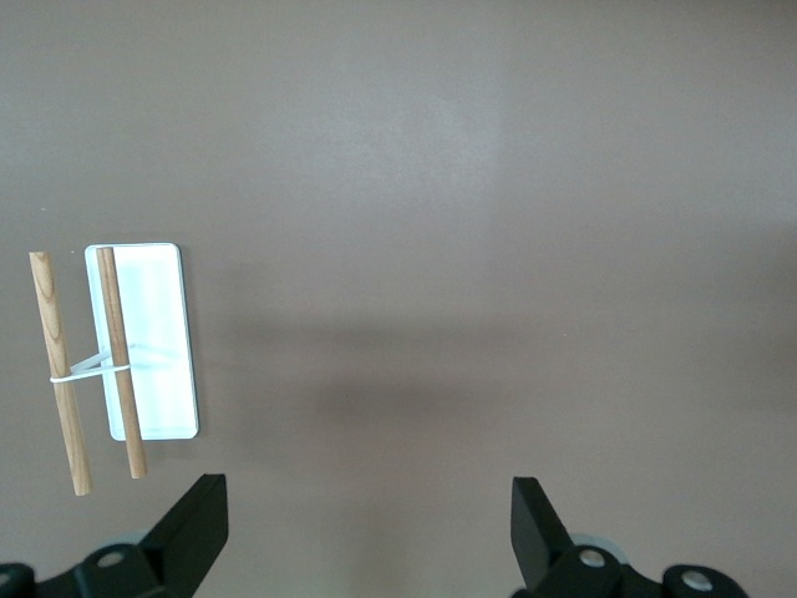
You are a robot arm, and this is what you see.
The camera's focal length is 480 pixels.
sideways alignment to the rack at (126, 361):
27.0 cm to the left.
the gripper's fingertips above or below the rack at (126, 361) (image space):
Below.
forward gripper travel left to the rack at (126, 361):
31.9 cm.
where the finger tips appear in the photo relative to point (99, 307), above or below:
Below.
